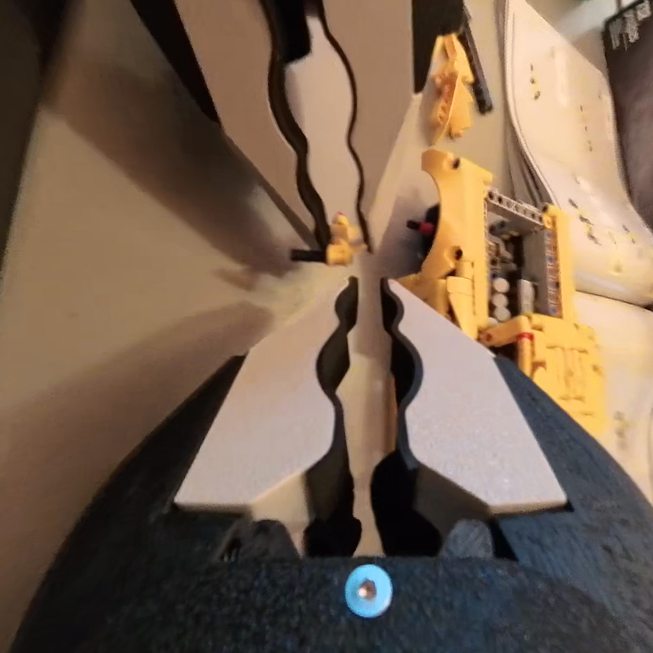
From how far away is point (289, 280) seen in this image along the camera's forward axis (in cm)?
18.7

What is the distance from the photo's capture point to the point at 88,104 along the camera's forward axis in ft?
0.512

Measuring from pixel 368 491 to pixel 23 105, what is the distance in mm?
200

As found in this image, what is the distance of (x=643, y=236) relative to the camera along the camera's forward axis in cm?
32.7

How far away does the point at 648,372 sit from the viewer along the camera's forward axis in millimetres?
317

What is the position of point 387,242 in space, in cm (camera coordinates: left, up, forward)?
(-3.6, 4.8, 21.9)

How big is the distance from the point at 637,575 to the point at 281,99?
153 mm

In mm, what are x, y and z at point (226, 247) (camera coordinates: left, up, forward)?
(42, 34, 175)

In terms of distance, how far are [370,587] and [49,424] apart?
129 mm

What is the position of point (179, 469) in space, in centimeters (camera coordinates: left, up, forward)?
(2.5, -2.5, 7.3)

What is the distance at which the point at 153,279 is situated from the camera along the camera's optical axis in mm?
160

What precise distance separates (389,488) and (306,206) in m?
0.141

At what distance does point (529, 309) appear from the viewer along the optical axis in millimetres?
200

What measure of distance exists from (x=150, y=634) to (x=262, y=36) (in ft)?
0.454

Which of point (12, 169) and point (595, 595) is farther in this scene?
point (12, 169)

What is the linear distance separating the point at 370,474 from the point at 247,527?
141mm

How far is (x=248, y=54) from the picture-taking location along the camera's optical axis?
0.120 metres

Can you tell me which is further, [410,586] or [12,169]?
[12,169]

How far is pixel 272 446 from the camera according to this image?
75 millimetres

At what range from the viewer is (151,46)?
17.0 cm
